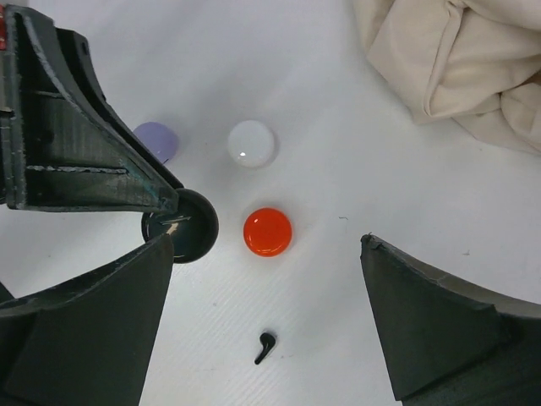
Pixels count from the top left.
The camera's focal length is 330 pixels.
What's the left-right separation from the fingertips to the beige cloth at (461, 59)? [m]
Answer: Right by 0.163 m.
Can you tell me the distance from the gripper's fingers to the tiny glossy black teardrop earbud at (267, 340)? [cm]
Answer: 21.0 cm.
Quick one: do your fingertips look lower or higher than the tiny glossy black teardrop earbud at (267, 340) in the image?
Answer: Higher.
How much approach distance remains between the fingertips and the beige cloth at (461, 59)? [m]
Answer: 0.186 m.
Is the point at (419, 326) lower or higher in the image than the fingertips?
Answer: Lower.
